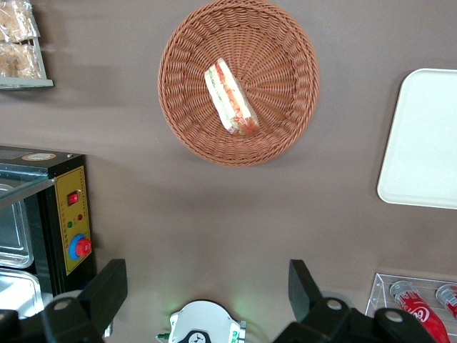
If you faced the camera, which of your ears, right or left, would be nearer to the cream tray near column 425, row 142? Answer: left
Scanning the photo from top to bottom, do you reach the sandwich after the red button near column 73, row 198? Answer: no
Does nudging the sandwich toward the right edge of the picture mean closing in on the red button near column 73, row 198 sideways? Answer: no
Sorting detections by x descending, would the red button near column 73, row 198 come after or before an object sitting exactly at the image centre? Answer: after
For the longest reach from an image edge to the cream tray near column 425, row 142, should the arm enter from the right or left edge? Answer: left
